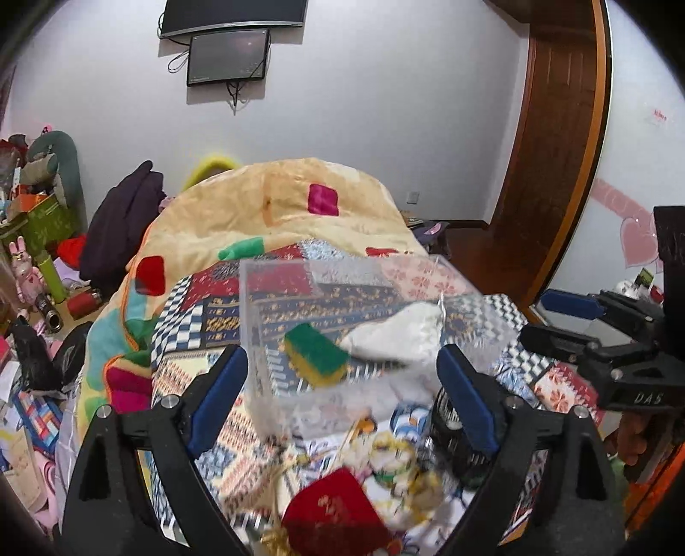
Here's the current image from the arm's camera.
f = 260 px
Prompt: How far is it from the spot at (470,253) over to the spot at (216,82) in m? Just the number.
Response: 1.917

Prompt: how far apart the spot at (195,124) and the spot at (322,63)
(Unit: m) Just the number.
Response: 0.735

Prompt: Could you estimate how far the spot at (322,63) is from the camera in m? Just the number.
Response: 1.044

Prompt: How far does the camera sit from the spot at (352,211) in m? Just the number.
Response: 0.700

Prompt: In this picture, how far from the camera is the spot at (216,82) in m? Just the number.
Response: 0.902

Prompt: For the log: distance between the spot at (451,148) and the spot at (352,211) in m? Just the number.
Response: 1.382

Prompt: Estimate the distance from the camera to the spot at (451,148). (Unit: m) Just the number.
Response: 1.603

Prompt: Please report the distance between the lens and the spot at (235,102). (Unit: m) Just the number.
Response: 1.041

